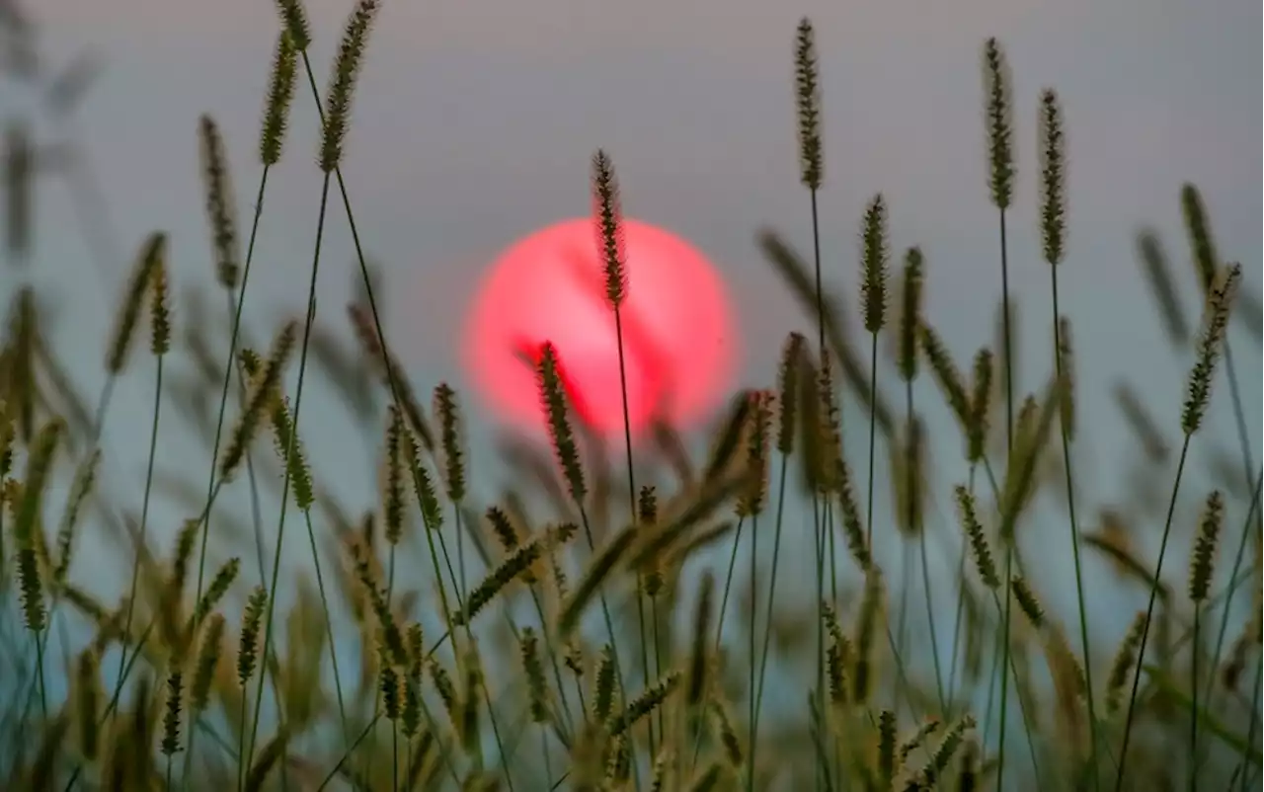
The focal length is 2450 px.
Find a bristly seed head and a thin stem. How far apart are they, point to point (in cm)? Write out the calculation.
Bristly seed head: at (1053, 178), depth ≈ 99.9 cm
Thin stem: at (289, 470), depth ≈ 97.4 cm
Offset in the image plane ≈ 32.9 cm
Depth offset = 99.9 − 97.4 = 2.5 cm
Total distance = √(offset in the image plane² + depth offset²) = √(32.9² + 2.5²) = 33.0 cm
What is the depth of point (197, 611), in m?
0.974
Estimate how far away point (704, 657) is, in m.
0.944
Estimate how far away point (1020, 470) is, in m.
0.975
